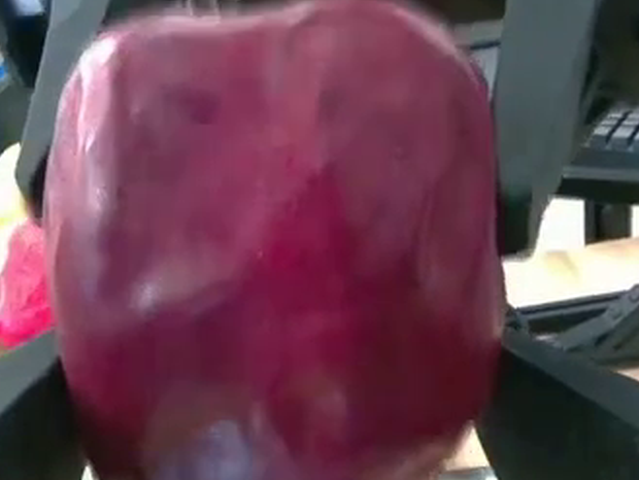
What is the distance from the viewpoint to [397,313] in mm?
70

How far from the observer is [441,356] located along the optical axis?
7.4 cm

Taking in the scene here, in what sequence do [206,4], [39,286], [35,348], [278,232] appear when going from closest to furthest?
[278,232]
[35,348]
[206,4]
[39,286]

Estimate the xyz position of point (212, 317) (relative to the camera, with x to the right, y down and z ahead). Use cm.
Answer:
(-1.1, 0.8, 6.4)

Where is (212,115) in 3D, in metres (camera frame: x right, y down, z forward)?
(-0.011, -0.013, 0.065)

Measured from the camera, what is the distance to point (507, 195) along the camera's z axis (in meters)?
0.079

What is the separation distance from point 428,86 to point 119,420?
0.049 metres

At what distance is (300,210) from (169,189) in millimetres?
14

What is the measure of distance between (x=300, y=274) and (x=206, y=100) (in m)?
0.021

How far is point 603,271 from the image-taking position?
0.632 meters

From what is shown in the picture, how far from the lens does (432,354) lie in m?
0.073

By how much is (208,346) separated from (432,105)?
1.36 inches

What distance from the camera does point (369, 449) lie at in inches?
2.72

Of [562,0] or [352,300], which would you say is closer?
[352,300]

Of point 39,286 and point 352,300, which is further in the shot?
point 39,286

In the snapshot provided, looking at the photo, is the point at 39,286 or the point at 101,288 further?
the point at 39,286

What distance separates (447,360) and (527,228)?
19 millimetres

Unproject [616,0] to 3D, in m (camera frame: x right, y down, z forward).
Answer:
(0.052, -0.043, 0.120)

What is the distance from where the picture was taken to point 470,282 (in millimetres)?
75

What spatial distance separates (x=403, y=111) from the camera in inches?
2.65

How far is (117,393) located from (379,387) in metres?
0.029

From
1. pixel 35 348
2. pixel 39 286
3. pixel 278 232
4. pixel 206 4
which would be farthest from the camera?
pixel 39 286

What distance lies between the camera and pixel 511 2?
0.093 m
